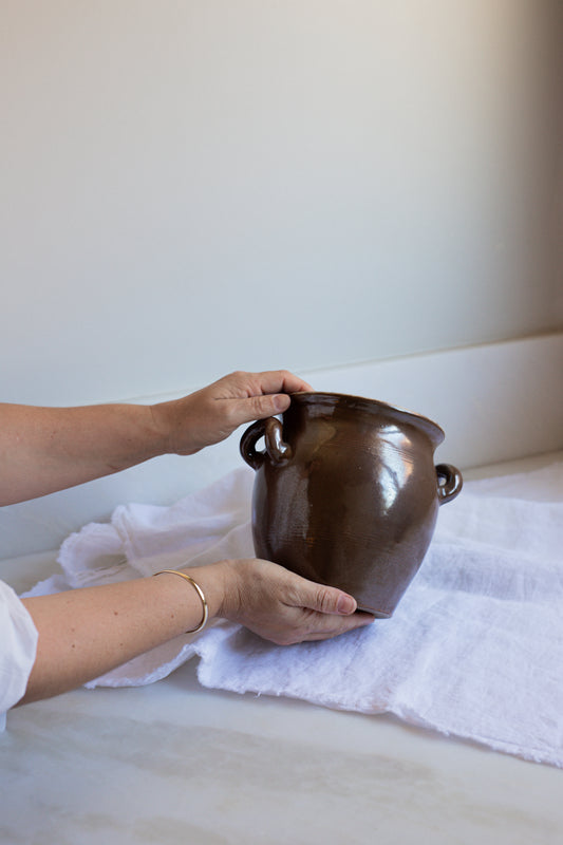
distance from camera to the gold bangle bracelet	1.16 meters
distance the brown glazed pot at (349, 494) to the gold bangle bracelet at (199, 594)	0.17 meters
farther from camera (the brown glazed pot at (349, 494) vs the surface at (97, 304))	the surface at (97, 304)
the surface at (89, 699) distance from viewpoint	1.22 meters
